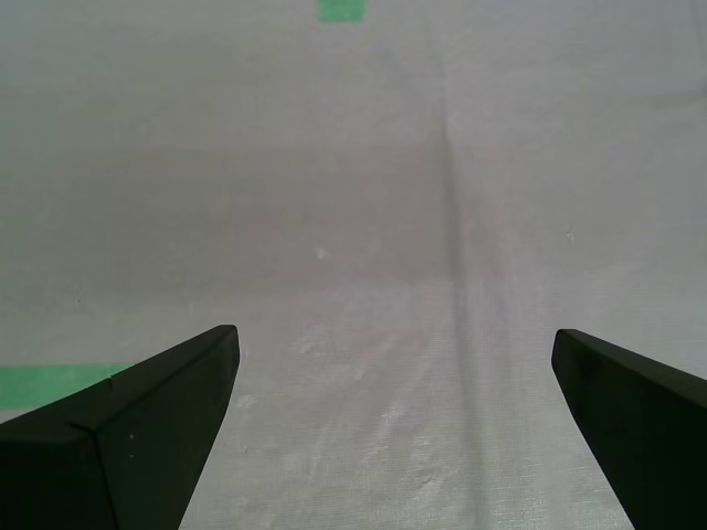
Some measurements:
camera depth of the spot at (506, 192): 24.8 cm
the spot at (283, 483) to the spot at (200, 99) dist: 20.7 cm
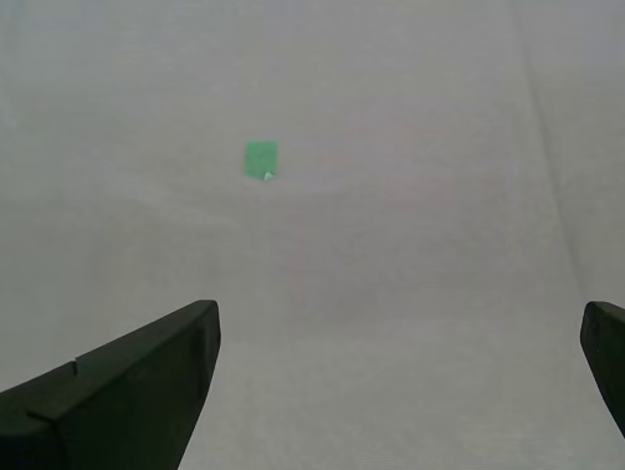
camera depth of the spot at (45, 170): 29.9 cm
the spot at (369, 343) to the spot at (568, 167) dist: 16.2 cm
